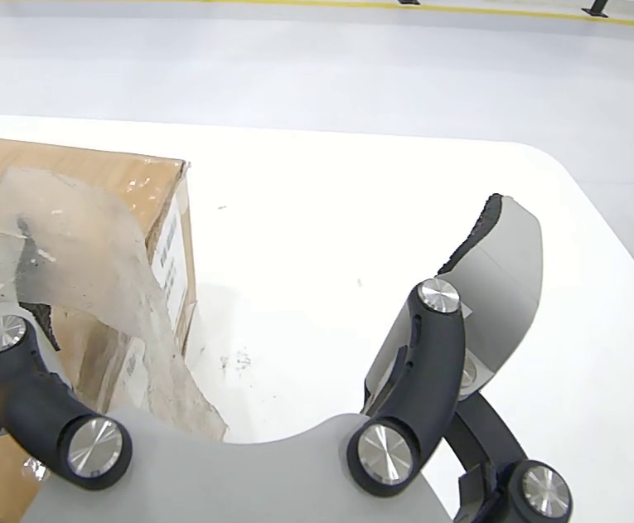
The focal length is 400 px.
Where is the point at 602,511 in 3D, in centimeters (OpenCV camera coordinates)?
(19.4, 17.1, 31.3)

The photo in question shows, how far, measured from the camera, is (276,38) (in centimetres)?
207.2

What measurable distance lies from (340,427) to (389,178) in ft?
1.46

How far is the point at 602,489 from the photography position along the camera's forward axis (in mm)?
322

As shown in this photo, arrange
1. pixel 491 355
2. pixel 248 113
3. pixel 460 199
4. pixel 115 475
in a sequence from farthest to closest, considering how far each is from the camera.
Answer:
pixel 248 113
pixel 460 199
pixel 491 355
pixel 115 475

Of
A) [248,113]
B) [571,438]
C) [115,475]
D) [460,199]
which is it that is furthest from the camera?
[248,113]

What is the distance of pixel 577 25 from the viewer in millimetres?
2795

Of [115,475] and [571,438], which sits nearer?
[115,475]

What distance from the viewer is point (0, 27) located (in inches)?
71.78

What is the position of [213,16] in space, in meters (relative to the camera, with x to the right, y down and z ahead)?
(-0.637, -1.471, 2.163)

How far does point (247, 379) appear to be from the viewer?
32.8cm

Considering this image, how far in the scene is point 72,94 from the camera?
1538 mm

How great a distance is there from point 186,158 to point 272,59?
1.73 metres

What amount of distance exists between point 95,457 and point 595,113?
8.230ft

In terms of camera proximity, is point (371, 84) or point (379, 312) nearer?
point (379, 312)

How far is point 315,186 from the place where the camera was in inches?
18.34

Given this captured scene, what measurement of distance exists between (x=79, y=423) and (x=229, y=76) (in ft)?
6.44

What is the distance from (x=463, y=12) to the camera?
2.67m

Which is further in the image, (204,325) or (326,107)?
(326,107)

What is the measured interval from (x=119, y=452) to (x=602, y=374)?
0.42 meters

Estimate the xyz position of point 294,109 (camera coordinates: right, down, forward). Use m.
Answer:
(-0.106, -0.648, 1.679)

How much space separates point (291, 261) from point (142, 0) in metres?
2.74

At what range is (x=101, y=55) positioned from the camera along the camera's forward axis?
175.3 centimetres
